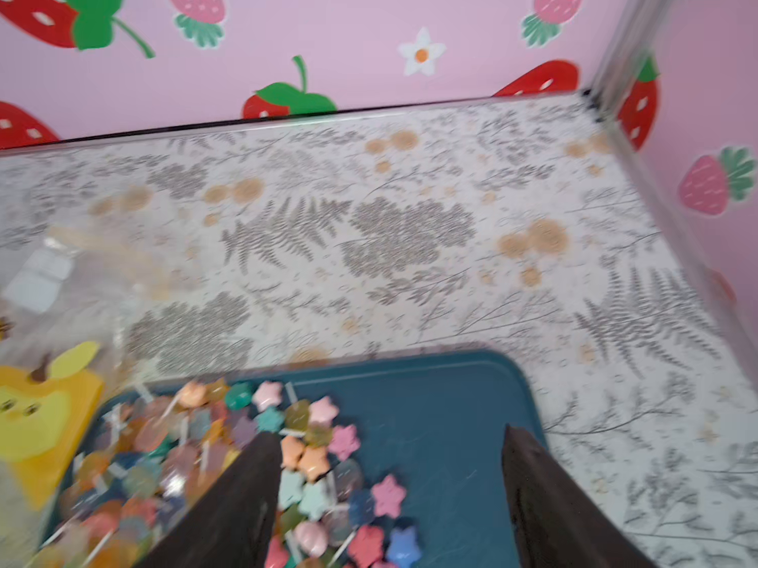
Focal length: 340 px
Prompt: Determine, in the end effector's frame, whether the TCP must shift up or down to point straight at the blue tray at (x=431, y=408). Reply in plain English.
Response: In the gripper frame, the vertical direction toward the blue tray at (x=431, y=408) is down.

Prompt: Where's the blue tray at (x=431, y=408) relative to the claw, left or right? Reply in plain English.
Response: The blue tray at (x=431, y=408) is positioned to the gripper's right.

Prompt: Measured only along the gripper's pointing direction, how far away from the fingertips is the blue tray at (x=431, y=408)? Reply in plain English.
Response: The forward offset of the blue tray at (x=431, y=408) from the gripper's fingertips along the gripper's pointing direction is 0.143m.

